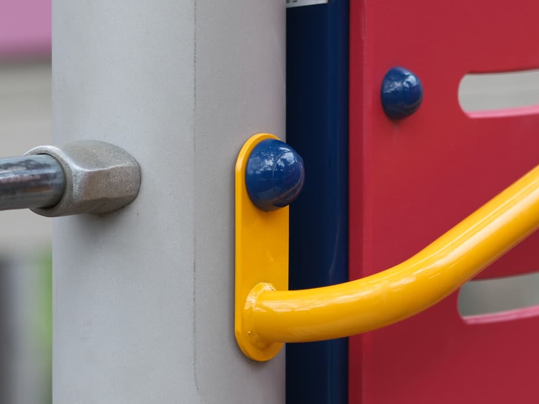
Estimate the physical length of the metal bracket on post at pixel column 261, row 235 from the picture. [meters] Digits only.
0.116
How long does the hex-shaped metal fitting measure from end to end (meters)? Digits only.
0.058
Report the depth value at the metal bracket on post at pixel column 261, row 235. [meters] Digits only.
0.892
